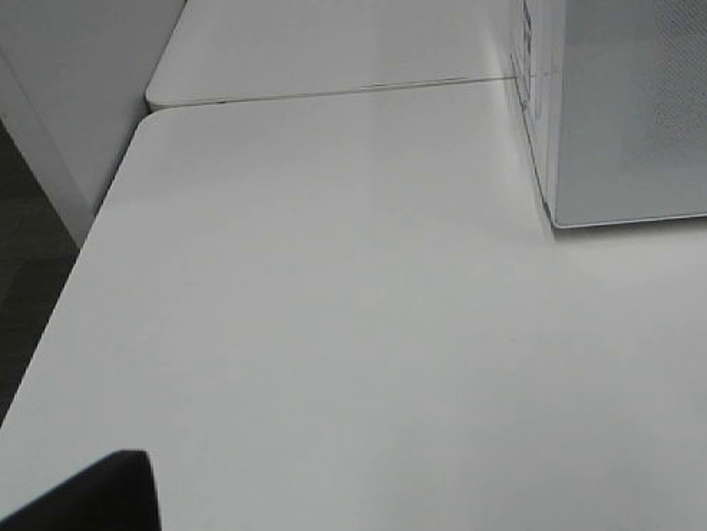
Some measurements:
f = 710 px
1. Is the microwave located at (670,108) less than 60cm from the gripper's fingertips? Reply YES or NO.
YES
